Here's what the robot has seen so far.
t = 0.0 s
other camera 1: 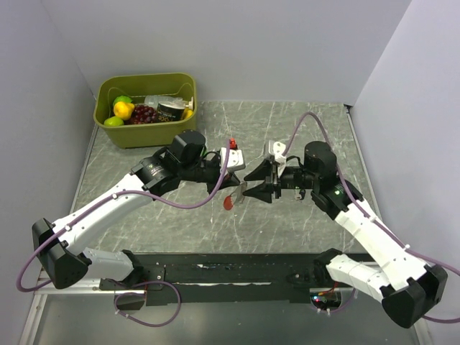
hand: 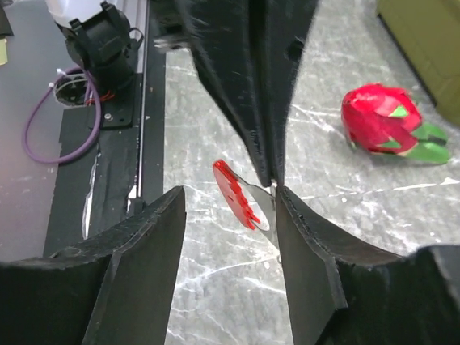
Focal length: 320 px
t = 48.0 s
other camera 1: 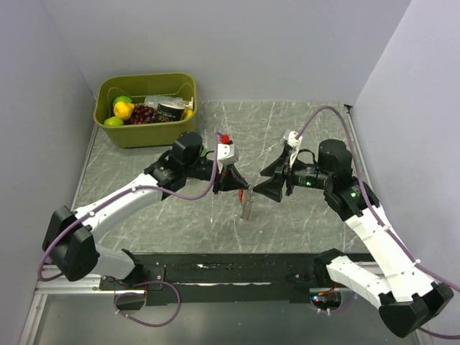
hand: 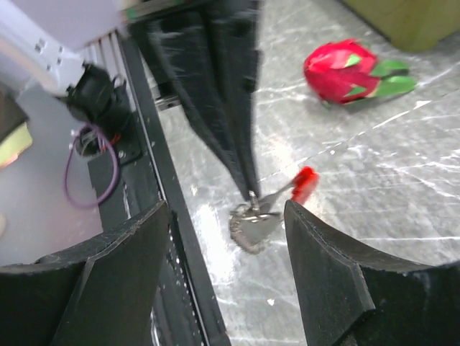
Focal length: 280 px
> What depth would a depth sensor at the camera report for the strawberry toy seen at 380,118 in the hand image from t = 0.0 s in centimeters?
42 cm
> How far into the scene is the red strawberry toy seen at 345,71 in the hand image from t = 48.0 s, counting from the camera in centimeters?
41 cm
